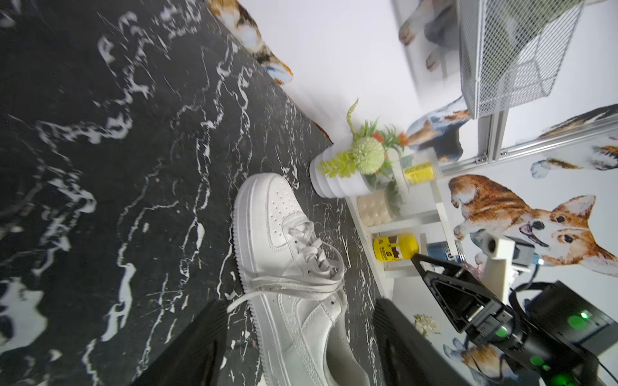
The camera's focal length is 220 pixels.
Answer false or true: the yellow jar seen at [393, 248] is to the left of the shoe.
false

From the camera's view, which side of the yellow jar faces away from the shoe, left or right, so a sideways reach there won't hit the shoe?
right

